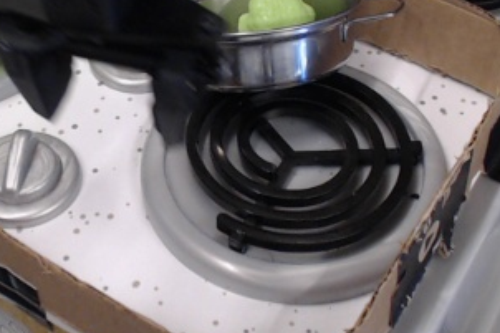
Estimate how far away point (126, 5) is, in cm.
36.7
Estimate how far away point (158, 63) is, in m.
0.372
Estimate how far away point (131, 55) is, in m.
0.378
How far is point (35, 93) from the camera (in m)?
0.406
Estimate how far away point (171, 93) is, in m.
0.371
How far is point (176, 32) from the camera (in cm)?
35.6
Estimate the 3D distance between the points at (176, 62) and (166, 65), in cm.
0.4
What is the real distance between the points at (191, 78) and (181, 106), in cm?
1.2
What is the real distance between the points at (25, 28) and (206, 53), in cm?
7.5
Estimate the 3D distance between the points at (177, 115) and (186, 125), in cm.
0.9
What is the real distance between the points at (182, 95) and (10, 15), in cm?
7.4
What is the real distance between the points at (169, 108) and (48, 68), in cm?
6.1
